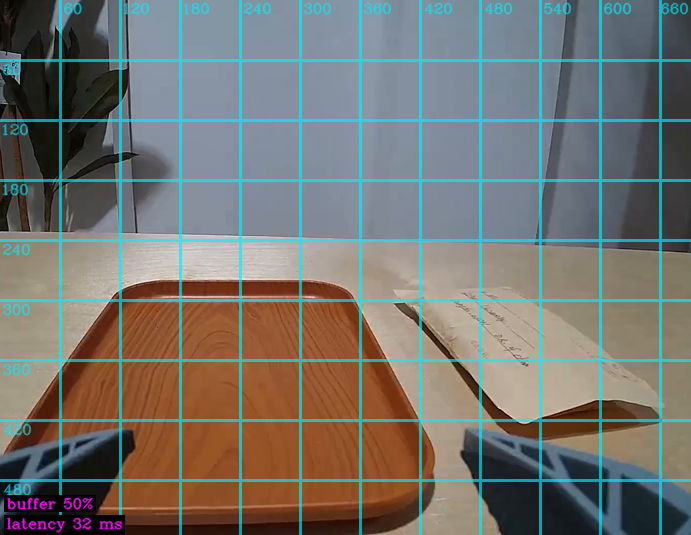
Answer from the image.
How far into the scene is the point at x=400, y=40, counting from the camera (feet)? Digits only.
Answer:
4.7
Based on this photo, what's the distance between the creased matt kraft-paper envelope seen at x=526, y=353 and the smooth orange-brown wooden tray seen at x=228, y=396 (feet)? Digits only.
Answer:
0.5
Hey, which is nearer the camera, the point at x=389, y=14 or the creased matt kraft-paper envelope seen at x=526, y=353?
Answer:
creased matt kraft-paper envelope seen at x=526, y=353
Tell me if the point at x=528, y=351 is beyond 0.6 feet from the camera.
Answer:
Yes.
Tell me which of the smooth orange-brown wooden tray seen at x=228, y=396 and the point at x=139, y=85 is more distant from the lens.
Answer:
point at x=139, y=85
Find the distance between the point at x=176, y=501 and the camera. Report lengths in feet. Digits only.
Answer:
0.6
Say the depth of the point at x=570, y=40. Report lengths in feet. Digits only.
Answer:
5.6
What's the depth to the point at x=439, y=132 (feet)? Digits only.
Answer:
5.0
